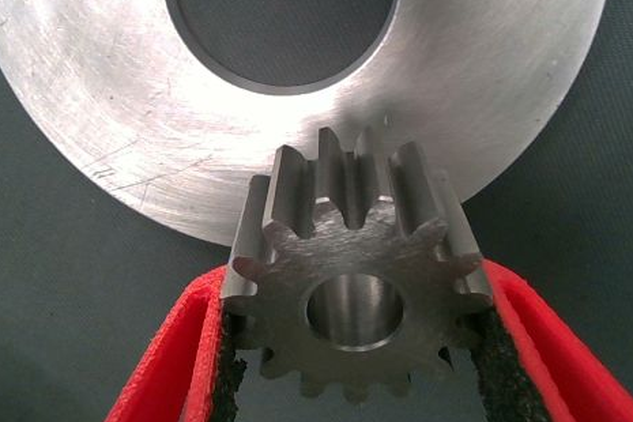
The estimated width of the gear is 0.038 meters.
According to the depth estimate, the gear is 0.087 meters from the camera.
